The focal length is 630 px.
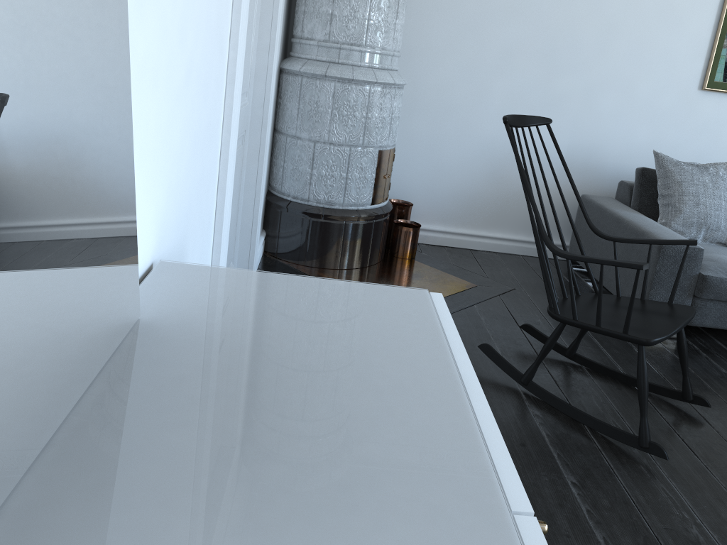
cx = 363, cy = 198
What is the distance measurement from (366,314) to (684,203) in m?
6.98

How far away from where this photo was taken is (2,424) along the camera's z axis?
553 mm

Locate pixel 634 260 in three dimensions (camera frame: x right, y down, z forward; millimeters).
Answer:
(1378, 316, 3180)

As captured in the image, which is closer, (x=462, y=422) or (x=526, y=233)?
(x=526, y=233)

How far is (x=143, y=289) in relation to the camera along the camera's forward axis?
974 centimetres

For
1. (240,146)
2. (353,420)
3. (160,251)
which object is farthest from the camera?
(353,420)

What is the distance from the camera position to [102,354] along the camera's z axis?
794 mm

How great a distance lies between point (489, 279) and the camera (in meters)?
3.58

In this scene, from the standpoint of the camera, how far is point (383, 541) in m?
8.39

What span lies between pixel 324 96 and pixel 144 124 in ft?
7.28

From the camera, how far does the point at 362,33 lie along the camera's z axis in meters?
3.19

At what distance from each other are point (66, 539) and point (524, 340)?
778 cm

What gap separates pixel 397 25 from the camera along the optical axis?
332cm

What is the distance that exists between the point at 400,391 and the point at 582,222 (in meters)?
6.27

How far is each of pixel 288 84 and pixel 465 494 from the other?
7.24 meters

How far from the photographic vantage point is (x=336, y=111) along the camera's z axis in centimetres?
322

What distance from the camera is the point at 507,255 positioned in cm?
409

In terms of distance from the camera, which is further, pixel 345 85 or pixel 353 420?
pixel 353 420

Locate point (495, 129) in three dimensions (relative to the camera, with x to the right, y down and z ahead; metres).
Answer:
(0.83, -0.43, 3.96)

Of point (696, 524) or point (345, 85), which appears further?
point (345, 85)

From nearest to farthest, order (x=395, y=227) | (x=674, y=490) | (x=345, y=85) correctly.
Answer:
(x=674, y=490) → (x=345, y=85) → (x=395, y=227)

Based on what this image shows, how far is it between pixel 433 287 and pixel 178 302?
24.1 feet

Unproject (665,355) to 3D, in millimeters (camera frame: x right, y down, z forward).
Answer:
(1388, 726, 2872)
